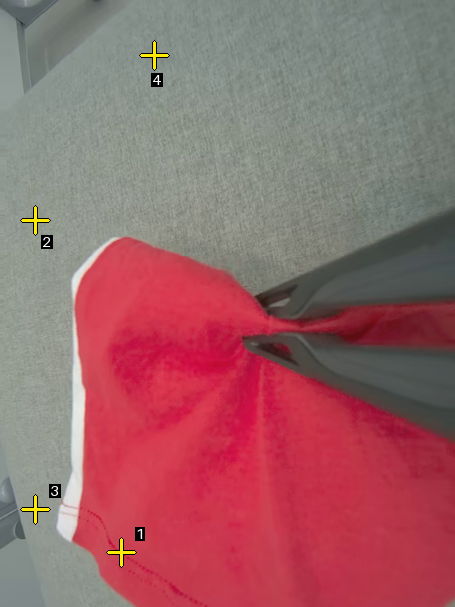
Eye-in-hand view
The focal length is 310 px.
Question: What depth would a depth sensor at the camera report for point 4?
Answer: 18 centimetres

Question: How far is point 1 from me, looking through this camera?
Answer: 17 centimetres

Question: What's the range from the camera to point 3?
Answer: 21 centimetres

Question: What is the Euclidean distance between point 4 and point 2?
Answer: 13 centimetres

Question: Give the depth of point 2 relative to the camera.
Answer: 22 centimetres

